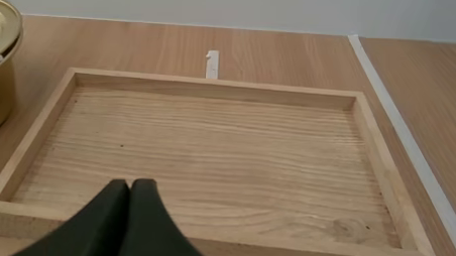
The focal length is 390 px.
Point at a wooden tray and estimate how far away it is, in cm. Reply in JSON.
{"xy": [277, 177], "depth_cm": 27.3}
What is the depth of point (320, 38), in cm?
45.5
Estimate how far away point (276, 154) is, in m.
0.291
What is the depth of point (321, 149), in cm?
29.6
